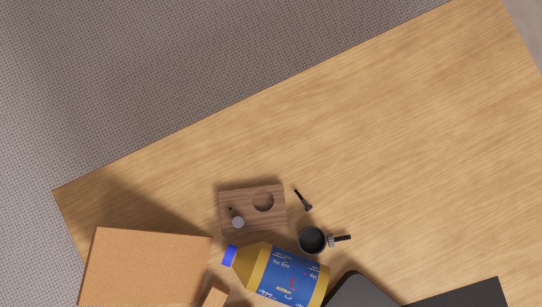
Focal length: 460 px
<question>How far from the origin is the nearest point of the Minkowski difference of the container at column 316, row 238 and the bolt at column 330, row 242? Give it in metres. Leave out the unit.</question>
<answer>0.005</answer>
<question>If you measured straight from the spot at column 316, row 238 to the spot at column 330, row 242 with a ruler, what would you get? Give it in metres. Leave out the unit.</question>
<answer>0.023</answer>
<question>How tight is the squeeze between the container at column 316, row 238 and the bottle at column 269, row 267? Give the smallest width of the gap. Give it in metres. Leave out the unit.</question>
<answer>0.005</answer>
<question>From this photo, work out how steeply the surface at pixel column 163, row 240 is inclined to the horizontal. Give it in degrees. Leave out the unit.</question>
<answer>45</answer>
